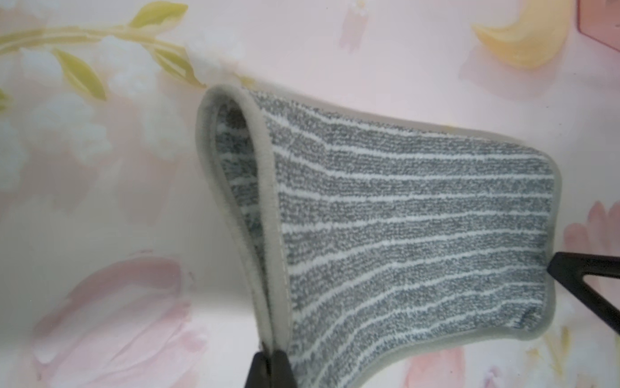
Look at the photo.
Is the point at (233, 18) nearer to the camera than the point at (97, 374), or the other way round?
point at (97, 374)
I'd like the distance from the camera to the point at (506, 322). (Unit: inches)
9.6
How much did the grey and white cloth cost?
The photo can't tell me its price, since no tag or label is visible.
Order the point at (65, 147) and the point at (498, 324) by distance to the camera: which is closest?
point at (65, 147)
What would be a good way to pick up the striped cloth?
Pinch it gently by its raised, folded edge and lift slowly so it doesn't drag or slip.
At what distance from the camera does the square dishcloth at (404, 239) appear, in inches?
8.0
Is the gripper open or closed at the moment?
It looks open.
